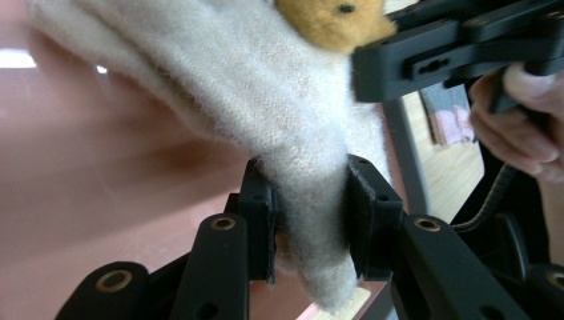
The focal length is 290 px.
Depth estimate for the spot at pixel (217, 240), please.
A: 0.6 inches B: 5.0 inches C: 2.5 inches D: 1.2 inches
C

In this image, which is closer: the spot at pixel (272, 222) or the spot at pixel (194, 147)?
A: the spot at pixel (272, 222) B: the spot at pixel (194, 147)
A

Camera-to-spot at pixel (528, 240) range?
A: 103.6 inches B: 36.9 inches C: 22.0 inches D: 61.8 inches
C

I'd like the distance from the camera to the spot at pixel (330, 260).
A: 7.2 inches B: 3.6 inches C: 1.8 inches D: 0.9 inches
B

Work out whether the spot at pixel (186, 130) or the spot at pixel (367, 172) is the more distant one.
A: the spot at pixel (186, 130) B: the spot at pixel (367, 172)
A

